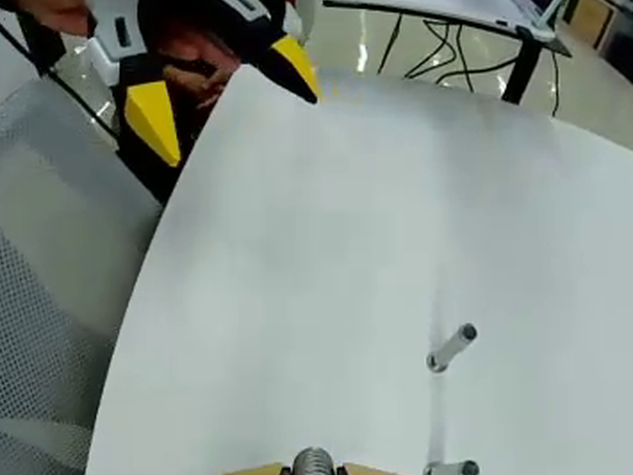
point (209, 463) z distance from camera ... 203mm
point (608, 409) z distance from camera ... 229mm
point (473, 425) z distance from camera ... 225mm
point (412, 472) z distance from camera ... 205mm
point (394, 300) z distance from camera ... 282mm
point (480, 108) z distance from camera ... 467mm
